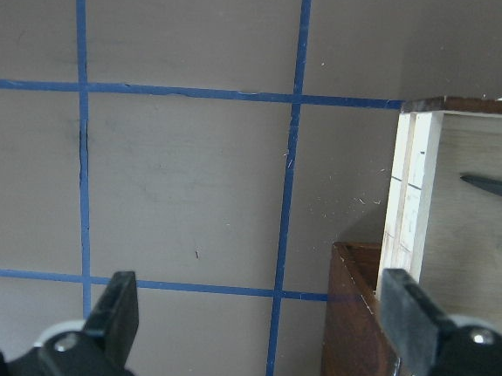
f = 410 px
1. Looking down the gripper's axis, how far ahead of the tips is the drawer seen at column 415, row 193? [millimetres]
Roughly 149 millimetres
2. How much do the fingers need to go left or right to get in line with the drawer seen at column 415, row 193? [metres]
Right: 0.123 metres
